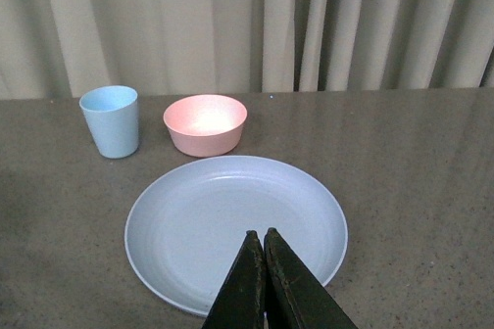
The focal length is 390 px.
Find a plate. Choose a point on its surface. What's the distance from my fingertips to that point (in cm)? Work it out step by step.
Where the fingertips would meet: pixel (260, 240), depth: about 10.0 cm
Plate: pixel (186, 226), depth: about 42.7 cm
Forward = object depth - fingertip depth = 42.7 - 10.0 = 32.7 cm
Right of the fingertips: about -5.5 cm
Down from the fingertips: about 5.9 cm
Straight-line distance = sqrt(forward^2 + right^2 + down^2) = sqrt(32.7^2 + (-5.5)^2 + 5.9^2) = 33.7 cm
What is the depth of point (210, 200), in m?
0.46
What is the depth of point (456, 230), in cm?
42.7
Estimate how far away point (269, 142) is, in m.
0.58
